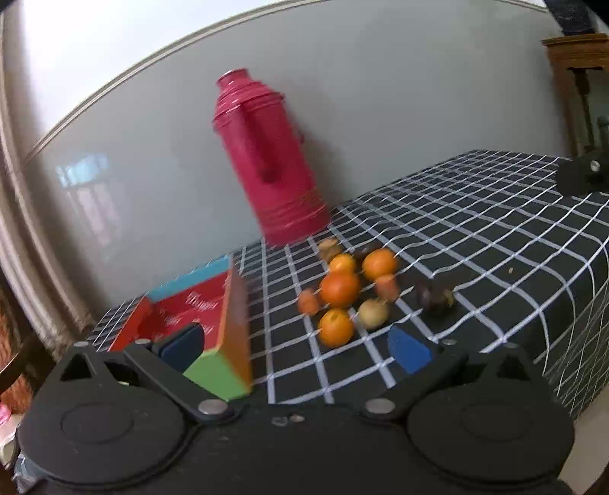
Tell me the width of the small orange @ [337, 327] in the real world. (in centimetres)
Maybe 3.0 centimetres.
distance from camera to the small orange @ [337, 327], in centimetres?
Close to 23.0 centimetres.
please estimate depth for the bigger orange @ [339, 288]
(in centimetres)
About 27.6 centimetres from the camera.
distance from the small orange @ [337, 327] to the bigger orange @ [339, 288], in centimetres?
5.4 centimetres or so.
